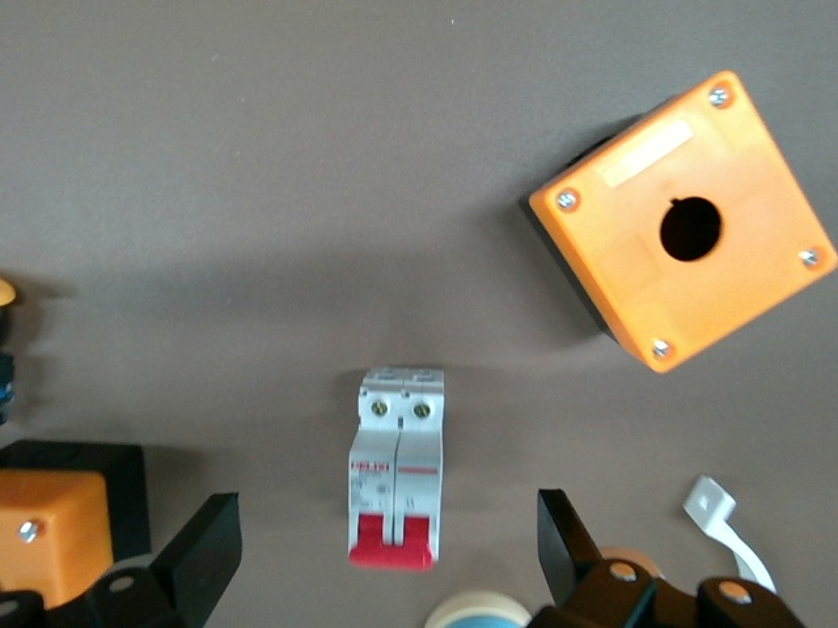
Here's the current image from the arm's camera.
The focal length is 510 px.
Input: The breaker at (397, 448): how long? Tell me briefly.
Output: I'd say 8.6 cm.
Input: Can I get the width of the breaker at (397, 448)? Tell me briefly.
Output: 3.5 cm, roughly.
